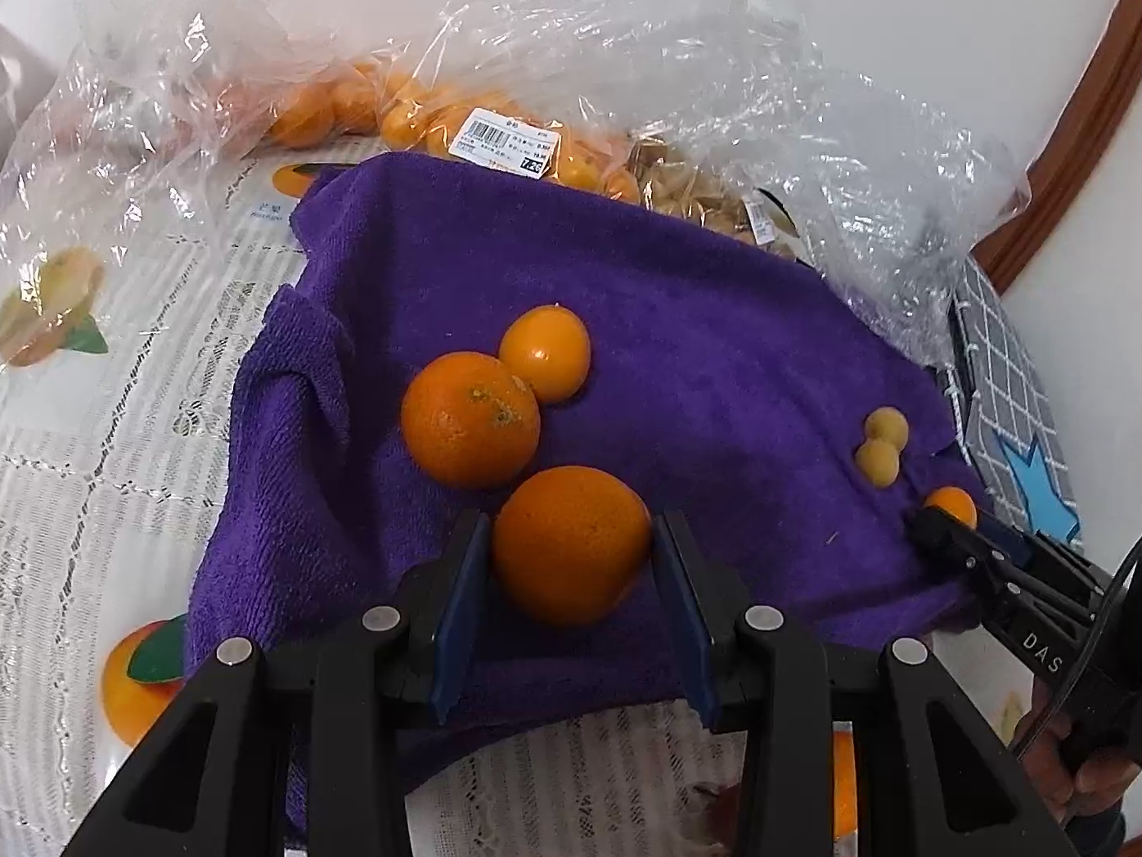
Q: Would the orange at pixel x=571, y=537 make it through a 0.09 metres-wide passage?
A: Yes.
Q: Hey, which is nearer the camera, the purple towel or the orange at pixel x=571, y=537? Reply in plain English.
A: The orange is closer to the camera.
